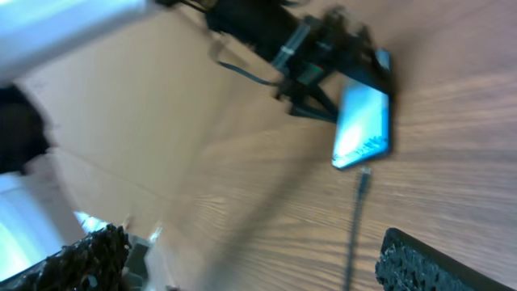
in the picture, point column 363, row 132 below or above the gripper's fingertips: above
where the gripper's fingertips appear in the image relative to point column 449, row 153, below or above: below
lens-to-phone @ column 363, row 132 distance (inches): 11.4
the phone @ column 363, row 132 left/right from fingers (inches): right 4.7
